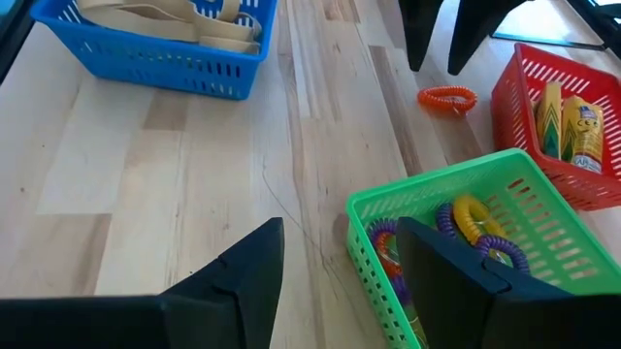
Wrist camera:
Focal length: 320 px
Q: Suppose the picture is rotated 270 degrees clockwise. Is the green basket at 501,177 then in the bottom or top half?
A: top
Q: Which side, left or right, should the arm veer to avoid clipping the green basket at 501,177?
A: left
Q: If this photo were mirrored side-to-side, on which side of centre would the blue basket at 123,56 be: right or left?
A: right
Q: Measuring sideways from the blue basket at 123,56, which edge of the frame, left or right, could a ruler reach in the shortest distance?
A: left
